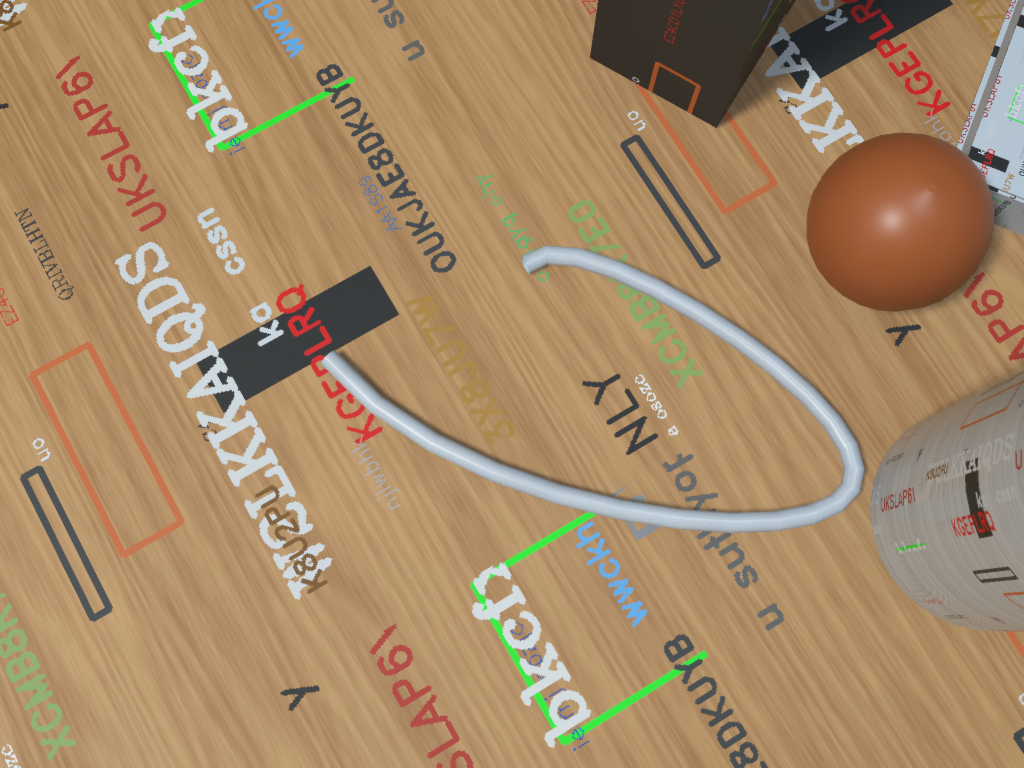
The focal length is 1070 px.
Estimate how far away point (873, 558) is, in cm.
34.9
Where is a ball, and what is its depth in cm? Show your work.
Pixel: (900, 221)
Endpoints: (807, 222), (993, 222)
Apparent size = 993 - 807 = 186 px
Physical size ≈ 5.4 cm
Distance = focal length * physical size / apparent size = 1070 * 5.4 / 186 = 31.1 cm
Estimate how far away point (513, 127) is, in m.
0.382
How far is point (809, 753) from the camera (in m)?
0.335
